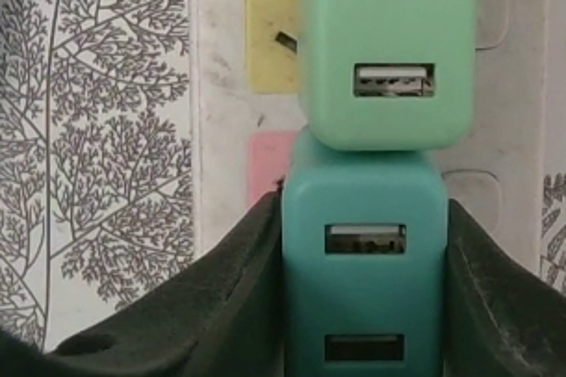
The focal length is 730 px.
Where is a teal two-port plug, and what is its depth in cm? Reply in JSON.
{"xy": [362, 214], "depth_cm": 11.3}
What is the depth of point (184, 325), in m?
0.082
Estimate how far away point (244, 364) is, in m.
0.096
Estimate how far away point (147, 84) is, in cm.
18.0
